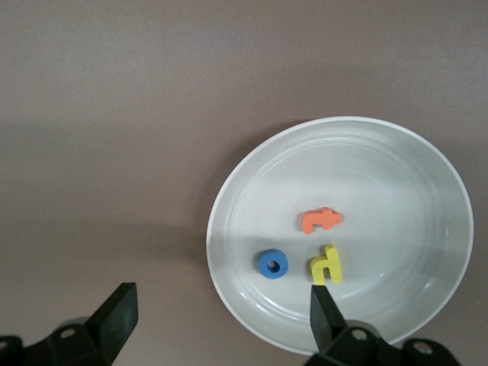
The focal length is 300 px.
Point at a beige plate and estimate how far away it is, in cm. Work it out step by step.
Location: (381, 175)
Opposite edges: (207, 251), (472, 215)
Size in the image = sqrt((472 - 207)^2 + (251 - 215)^2) = 267 px
Actual size ≈ 19.7 cm
Depth = focal length * actual size / size in the image = 300 * 19.7 / 267 = 22.1 cm
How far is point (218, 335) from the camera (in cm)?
27.7
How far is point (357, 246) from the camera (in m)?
0.243
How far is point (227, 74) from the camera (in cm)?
21.9
